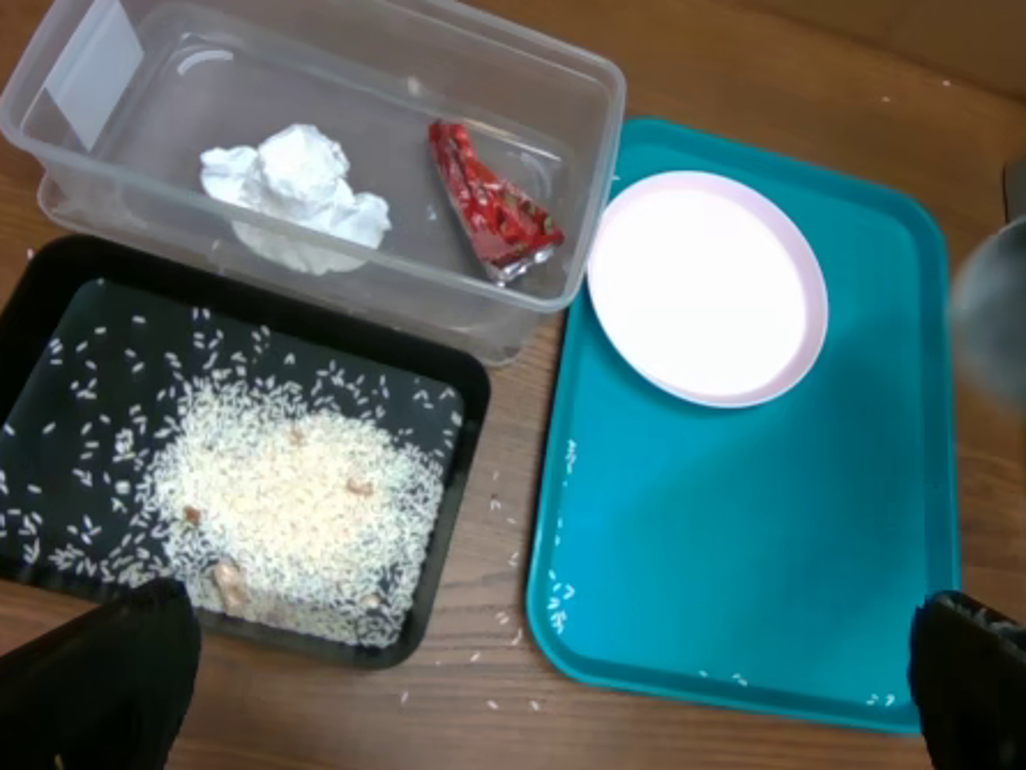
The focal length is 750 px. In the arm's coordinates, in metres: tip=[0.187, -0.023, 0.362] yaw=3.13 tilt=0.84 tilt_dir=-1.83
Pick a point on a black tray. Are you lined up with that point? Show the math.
Black tray: at (14, 367)
Where the gripper would land if lowered straight down: (382, 627)
Error right in the picture ~ -0.213 m
Error up in the picture ~ 0.133 m
Picture right, in the arm's axes = (cos(yaw), sin(yaw)) = (cos(3.13), sin(3.13)) = (-1.000, 0.012)
Picture up, in the arm's axes = (-sin(yaw), cos(yaw)) = (-0.012, -1.000)
Move = error right * picture right + error up * picture up = -0.213 * (-1.000, 0.012) + 0.133 * (-0.012, -1.000) = (0.211, -0.136) m
Target = tip + move = (0.187, -0.023) + (0.211, -0.136) = (0.398, -0.159) m
Distance to move = sqrt(0.211**2 + (-0.136)**2) = 0.251 m
Lined up (within 0.02 m)? 0.251 >= 0.02, so no
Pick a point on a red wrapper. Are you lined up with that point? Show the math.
Red wrapper: at (506, 224)
Where the gripper would land if lowered straight down: (382, 627)
Error right in the picture ~ 0.057 m
Error up in the picture ~ 0.255 m
Picture right, in the arm's axes = (cos(yaw), sin(yaw)) = (cos(3.13), sin(3.13)) = (-1.000, 0.012)
Picture up, in the arm's axes = (-sin(yaw), cos(yaw)) = (-0.012, -1.000)
Move = error right * picture right + error up * picture up = 0.057 * (-1.000, 0.012) + 0.255 * (-0.012, -1.000) = (-0.060, -0.254) m
Target = tip + move = (0.187, -0.023) + (-0.060, -0.254) = (0.127, -0.277) m
Distance to move = sqrt((-0.060)**2 + (-0.254)**2) = 0.261 m
Lined up (within 0.02 m)? 0.261 >= 0.02, so no
